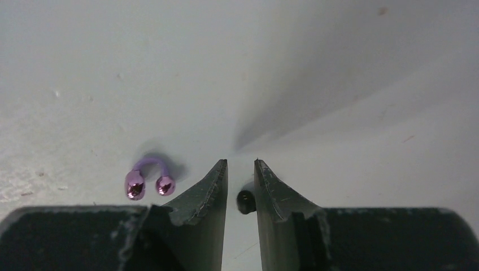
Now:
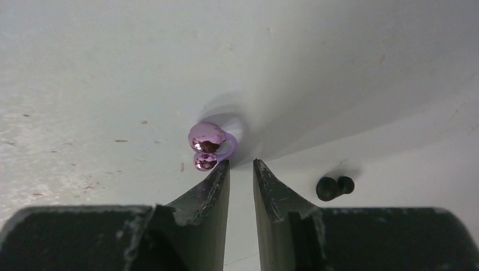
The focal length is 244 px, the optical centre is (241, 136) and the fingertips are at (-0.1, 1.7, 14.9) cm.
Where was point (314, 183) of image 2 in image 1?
[235, 196]
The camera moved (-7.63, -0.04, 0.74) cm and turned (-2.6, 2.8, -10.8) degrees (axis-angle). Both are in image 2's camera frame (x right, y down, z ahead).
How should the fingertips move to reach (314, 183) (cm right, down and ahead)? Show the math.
Match in image 1: (235, 196)
Lens distortion: small
Without the rotation = (235, 196) rotated by (2.6, -2.8, 10.8) degrees = (213, 181)
Shift in x = 213 - 314 = -101 px
Pixels from centre = 213 - 241 = -28 px
Depth = (focal length * move right - pixels from centre * move ahead) / shift = (244 * (-7.63) - (-28) * 0.74) / (-101) = (-1861.72 - (-20.72)) / (-101) = -1841 / (-101) = 18.2 cm
Right of the camera = (x - centre x) * depth / focal length = (314 - 241) * 18.2 / 244 = 5.4 cm
Down from the camera = (y - centre y) * depth / focal length = (183 - 136) * 18.2 / 244 = 3.5 cm
From the fingertips = (right, down, depth) - fingertips = (5.4, 3.5, 18.2) - (-0.1, 1.7, 14.9) = (5.5, 1.8, 3.3) cm
Between the fingers? no
